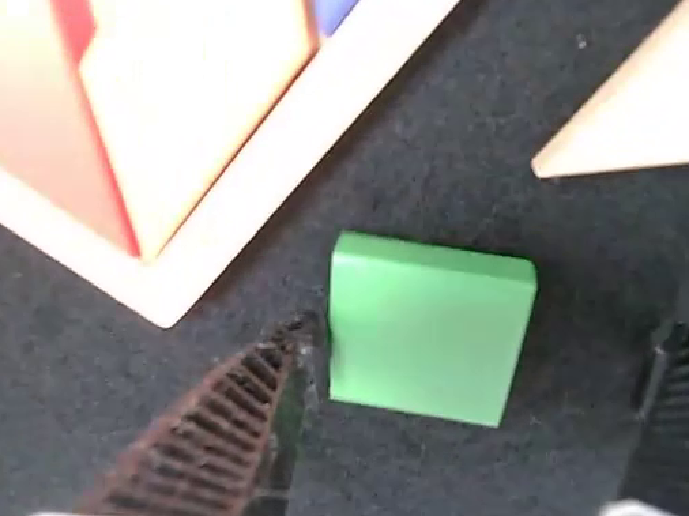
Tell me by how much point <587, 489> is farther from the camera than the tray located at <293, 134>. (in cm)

4.7 cm

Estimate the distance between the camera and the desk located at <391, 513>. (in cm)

15.8 cm

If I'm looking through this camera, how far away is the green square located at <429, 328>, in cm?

11.4 cm

